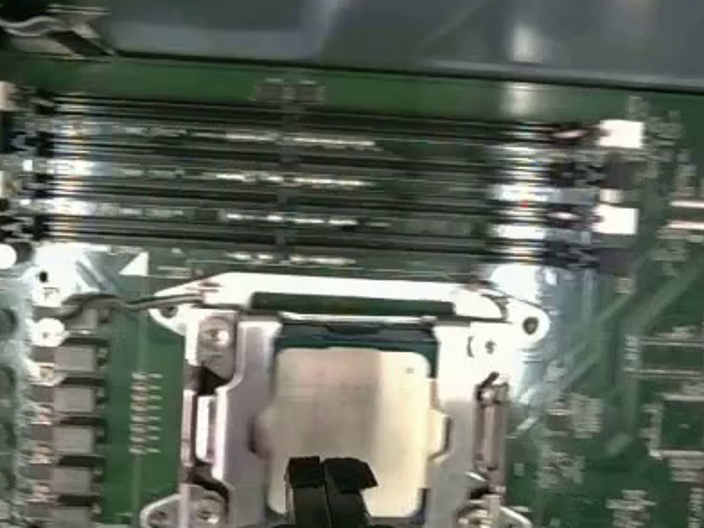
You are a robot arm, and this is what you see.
### The cpu cover @ column 216, row 397 — depth?
178 millimetres

### Depth of the spot at pixel column 87, row 36 from the viewer?
163 millimetres

### Can you tell how far the spot at pixel column 537, row 523 is from the camera?
201 millimetres

### How far from the spot at pixel column 87, row 36 is the cpu cover @ column 216, row 397?
94 millimetres

